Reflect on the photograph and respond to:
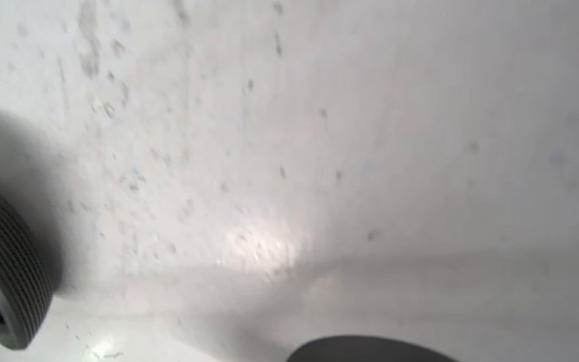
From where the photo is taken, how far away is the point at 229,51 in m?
0.077

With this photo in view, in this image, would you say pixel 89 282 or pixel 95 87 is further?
pixel 89 282

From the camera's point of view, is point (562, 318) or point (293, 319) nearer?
point (562, 318)

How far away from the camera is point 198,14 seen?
78 mm

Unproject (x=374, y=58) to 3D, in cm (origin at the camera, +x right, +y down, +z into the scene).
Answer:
(1.4, -1.8, 6.7)

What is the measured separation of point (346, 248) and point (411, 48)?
1.40 inches

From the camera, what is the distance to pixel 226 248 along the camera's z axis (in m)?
0.090

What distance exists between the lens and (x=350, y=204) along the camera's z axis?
75 millimetres

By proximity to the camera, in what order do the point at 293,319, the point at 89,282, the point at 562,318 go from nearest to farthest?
the point at 562,318
the point at 293,319
the point at 89,282

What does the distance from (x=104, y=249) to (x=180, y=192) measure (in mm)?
41

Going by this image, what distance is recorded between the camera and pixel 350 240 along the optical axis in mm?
76

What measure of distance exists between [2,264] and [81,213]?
0.027 meters

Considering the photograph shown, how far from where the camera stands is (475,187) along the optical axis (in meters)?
0.066

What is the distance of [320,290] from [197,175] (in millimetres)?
39

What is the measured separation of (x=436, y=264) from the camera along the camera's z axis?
7.1cm

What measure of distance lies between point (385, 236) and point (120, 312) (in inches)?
3.69

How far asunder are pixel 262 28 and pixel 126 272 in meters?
0.079

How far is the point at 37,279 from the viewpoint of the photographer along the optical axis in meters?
0.110

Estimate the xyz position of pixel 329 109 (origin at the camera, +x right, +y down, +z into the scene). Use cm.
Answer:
(0.7, -1.2, 7.2)

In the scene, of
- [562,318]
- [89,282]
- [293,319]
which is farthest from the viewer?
[89,282]

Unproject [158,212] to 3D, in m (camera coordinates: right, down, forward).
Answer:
(-0.036, 0.008, 0.095)

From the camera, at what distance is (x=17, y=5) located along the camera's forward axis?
0.097m

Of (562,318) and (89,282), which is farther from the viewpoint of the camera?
(89,282)
